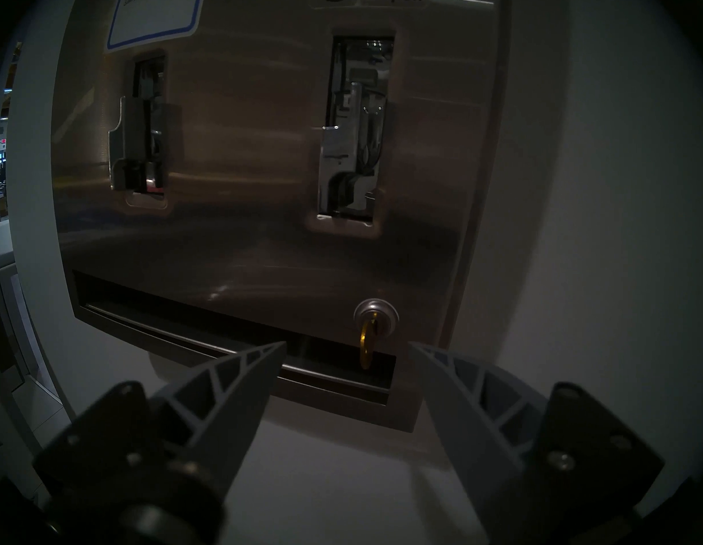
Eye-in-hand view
The camera is separated from pixel column 187, row 49 by eleven centimetres.
The camera is separated from pixel column 165, row 262 by sixteen centimetres.
The camera is separated from pixel column 510, row 29 by thirteen centimetres.
The camera is separated from pixel column 204, row 283 by sixteen centimetres.
The camera is separated from pixel column 405, row 77 by eleven centimetres.
The camera is separated from pixel column 489, row 291 by nineteen centimetres.
